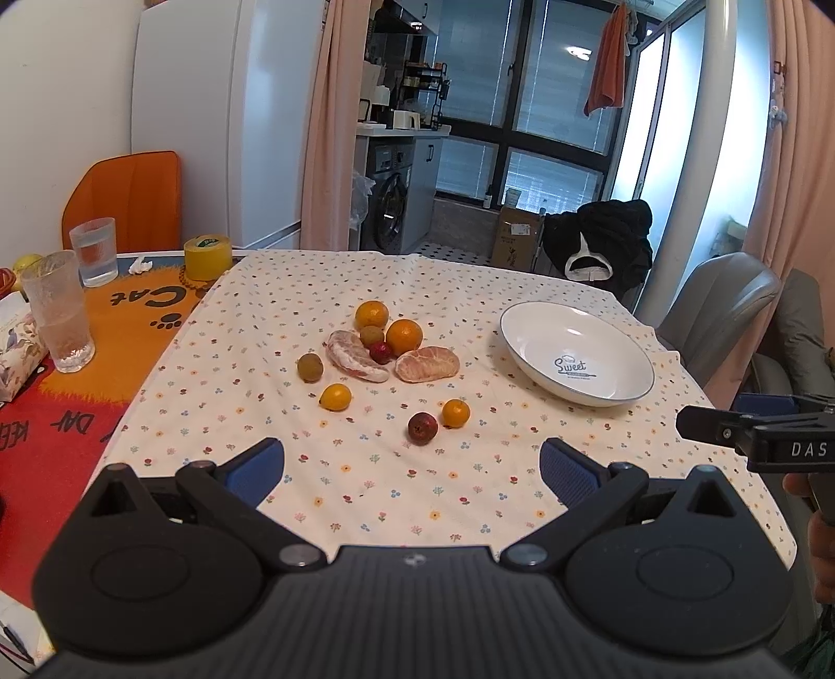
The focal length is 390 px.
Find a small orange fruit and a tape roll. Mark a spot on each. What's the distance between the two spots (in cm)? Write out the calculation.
Small orange fruit: pixel (404, 336), depth ≈ 41.2 cm
Tape roll: pixel (207, 253), depth ≈ 51.0 cm
Gap across the image ≈ 32.4 cm
Depth gap = 51.0 − 41.2 = 9.8 cm
Total distance = √(gap across the image² + depth gap²) = √(32.4² + 9.8²) = 33.8 cm
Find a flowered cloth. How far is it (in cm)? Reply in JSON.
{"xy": [224, 387], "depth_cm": 34.2}
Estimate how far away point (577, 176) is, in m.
2.539
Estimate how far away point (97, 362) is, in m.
0.339
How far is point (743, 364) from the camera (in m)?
1.031
